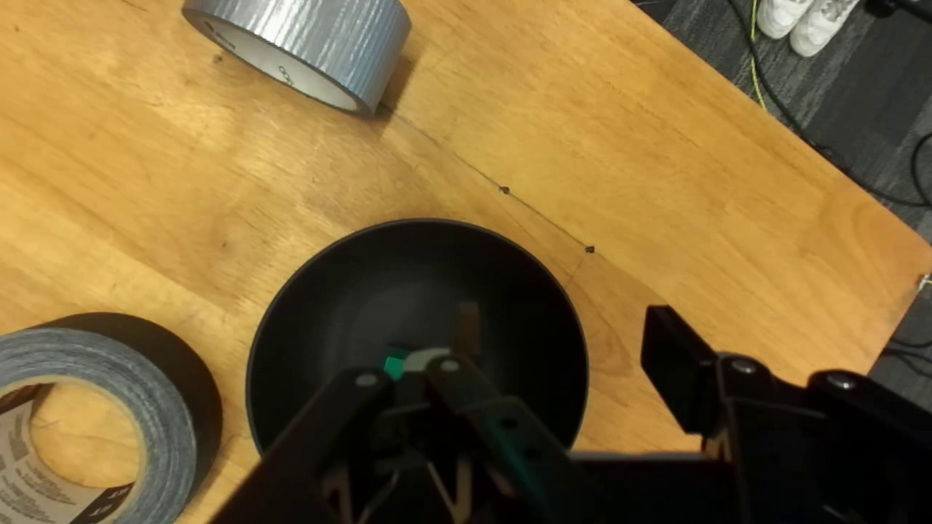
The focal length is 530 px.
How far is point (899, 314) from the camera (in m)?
0.39
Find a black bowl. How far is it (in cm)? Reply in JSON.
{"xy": [429, 255], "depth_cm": 30.4}
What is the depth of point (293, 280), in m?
0.25
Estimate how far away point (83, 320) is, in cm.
28.1
